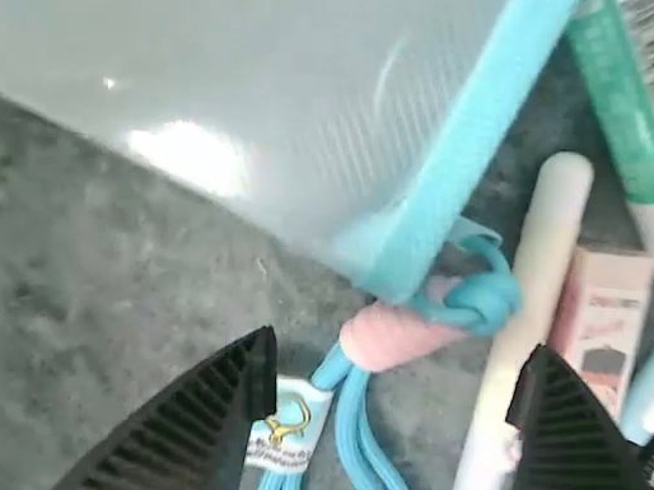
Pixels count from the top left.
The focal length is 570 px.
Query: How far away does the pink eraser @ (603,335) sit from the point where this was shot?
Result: 13.2 cm
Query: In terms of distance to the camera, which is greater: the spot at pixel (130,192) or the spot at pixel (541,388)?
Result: the spot at pixel (130,192)
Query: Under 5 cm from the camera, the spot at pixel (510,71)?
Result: no
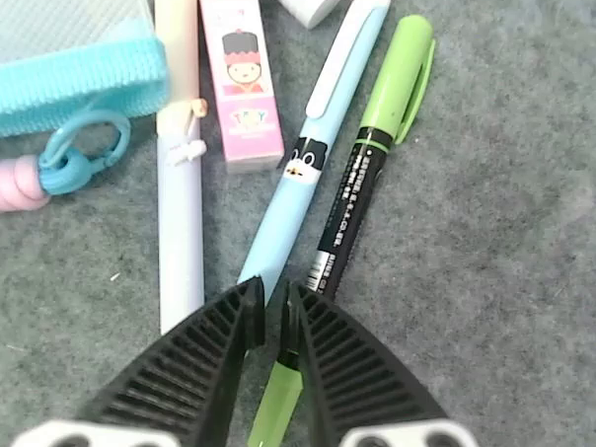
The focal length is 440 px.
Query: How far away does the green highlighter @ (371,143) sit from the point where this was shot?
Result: 13.3 cm
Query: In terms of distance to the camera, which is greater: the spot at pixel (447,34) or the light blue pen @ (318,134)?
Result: the spot at pixel (447,34)
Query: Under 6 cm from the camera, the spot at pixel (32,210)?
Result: no
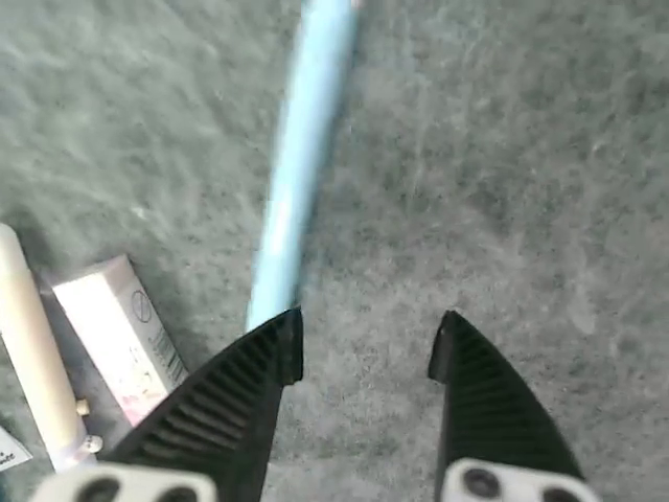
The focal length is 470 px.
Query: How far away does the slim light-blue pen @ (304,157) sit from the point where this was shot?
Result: 12.9 cm
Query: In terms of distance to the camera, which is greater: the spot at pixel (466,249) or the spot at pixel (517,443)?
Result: the spot at pixel (466,249)
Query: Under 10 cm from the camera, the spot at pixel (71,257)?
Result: no
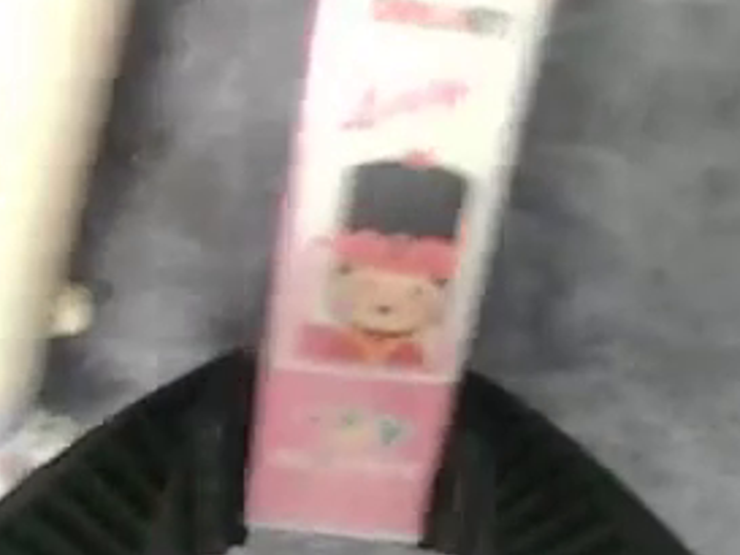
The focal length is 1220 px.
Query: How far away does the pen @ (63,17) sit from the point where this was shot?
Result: 9.1 cm
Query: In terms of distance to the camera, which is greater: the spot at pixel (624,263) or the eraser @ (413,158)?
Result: the spot at pixel (624,263)
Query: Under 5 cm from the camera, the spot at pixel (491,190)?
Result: no
